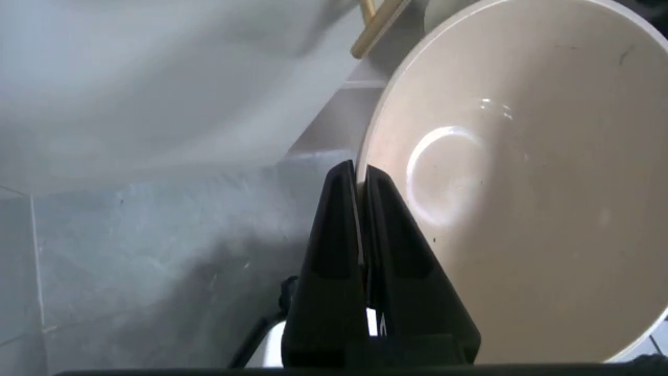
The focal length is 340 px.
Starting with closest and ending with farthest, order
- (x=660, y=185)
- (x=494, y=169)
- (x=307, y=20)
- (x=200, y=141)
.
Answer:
1. (x=660, y=185)
2. (x=494, y=169)
3. (x=307, y=20)
4. (x=200, y=141)

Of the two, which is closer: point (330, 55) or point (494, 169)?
point (494, 169)

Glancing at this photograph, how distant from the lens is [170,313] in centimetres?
65.4

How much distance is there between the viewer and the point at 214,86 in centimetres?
29.0

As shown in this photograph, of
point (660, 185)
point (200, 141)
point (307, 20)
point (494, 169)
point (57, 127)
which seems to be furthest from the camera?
point (200, 141)

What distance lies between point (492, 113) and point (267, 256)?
0.632 meters

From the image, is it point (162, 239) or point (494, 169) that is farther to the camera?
point (162, 239)

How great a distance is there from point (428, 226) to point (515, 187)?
4.7 centimetres

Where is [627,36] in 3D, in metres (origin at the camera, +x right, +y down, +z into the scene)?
(0.105, -0.056, 0.121)

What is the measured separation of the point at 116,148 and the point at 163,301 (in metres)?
0.375

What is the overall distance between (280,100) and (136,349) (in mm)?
570

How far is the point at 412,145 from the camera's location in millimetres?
160

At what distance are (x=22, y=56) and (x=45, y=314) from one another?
1.863 feet

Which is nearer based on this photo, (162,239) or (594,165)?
(594,165)

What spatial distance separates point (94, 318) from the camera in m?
0.607

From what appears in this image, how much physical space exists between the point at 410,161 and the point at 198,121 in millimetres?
277

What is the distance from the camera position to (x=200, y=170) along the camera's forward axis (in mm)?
588

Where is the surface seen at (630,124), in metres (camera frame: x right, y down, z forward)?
(0.120, -0.028, 0.136)

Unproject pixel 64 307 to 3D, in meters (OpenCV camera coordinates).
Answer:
(-0.473, 0.201, 0.590)

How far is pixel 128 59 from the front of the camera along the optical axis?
0.226 metres

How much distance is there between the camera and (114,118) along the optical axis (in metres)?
0.311

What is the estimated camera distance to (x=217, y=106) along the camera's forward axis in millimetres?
333

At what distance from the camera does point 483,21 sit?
0.123 metres
